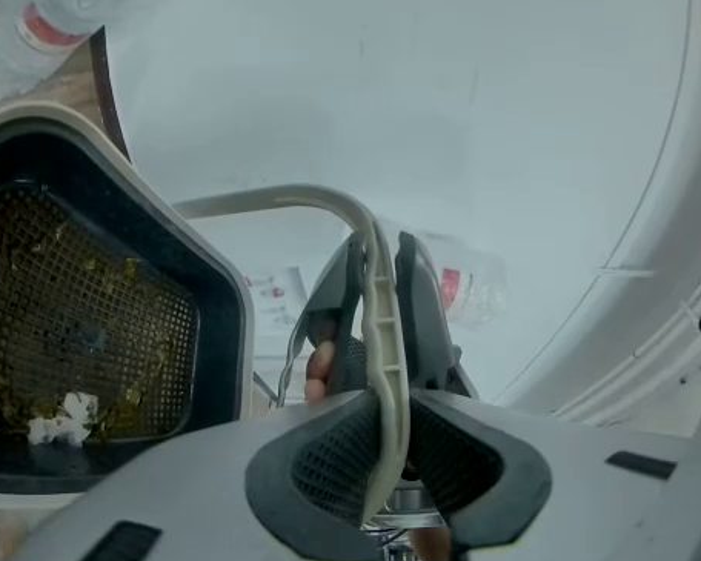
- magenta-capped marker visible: False
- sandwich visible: False
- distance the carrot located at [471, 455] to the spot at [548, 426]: Not in view
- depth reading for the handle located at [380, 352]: 4 in
